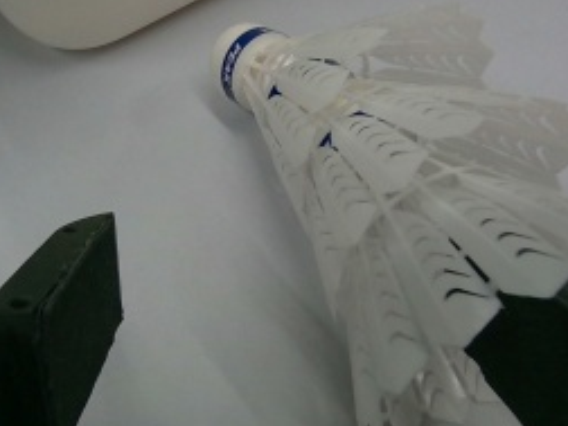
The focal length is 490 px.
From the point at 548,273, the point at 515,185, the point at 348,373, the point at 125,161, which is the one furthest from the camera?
the point at 125,161

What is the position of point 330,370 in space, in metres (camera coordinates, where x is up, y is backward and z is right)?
(-0.039, -0.122, 0.011)

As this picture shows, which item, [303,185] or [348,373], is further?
[348,373]

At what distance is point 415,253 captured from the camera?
0.082 metres

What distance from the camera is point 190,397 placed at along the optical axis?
11.8 centimetres

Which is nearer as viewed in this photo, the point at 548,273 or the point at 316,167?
the point at 548,273

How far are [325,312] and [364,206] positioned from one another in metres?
0.049

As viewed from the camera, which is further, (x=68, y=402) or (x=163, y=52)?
(x=163, y=52)

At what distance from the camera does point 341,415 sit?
11.6 cm

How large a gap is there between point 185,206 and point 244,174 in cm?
2.1

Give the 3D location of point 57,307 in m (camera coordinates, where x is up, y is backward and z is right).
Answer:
(-0.014, -0.068, -0.033)

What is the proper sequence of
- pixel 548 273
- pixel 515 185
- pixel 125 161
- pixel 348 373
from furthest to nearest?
pixel 125 161 > pixel 348 373 > pixel 515 185 > pixel 548 273

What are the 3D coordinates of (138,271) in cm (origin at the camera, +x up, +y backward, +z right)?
(-1.7, -13.6, -4.1)

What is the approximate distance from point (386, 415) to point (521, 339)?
45mm

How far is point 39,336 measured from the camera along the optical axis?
6.3 cm

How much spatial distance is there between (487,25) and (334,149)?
0.123 metres

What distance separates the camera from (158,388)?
0.390 ft

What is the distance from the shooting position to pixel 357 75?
0.097 m

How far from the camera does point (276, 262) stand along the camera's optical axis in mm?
137

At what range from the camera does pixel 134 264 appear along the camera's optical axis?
137mm

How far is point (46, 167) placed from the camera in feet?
0.511

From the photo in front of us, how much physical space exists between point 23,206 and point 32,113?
4.1cm

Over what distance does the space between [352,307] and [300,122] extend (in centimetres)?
3.7
